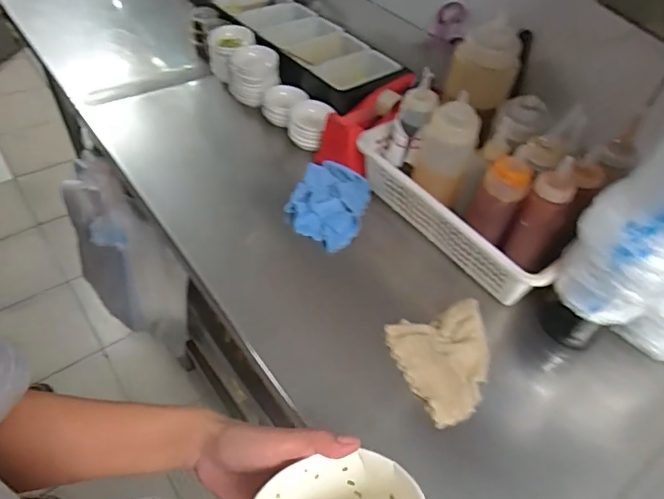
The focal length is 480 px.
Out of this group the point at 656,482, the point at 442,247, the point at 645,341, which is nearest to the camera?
the point at 656,482

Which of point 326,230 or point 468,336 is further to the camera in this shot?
point 326,230

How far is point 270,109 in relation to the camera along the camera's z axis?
0.808m

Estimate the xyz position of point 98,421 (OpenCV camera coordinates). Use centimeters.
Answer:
(-16.7, 12.3, 34.6)

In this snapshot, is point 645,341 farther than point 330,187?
No

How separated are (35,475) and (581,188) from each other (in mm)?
567

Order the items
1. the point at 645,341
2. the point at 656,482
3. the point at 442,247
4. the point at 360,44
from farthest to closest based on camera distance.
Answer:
the point at 360,44 > the point at 442,247 > the point at 645,341 > the point at 656,482

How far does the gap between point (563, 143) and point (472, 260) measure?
0.171 metres

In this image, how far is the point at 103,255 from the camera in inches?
35.01

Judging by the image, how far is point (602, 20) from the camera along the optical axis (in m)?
0.578

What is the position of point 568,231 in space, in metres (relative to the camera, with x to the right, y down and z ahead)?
(0.262, -0.020, 0.537)

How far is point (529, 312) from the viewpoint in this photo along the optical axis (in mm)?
607

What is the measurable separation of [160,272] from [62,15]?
25.69 inches

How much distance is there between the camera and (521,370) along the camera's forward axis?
63.9 cm

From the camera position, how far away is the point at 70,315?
1.629 meters

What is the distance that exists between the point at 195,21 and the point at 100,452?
2.729 ft

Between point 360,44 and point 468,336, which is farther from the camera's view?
point 360,44

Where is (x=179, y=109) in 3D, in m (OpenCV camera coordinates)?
(-0.274, -0.252, 0.867)

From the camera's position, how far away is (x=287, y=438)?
322 millimetres

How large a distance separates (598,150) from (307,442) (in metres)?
0.448

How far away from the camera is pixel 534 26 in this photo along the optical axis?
0.660 m

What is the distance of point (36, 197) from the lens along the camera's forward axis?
194.3 centimetres

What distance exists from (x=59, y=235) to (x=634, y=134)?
193.6 cm
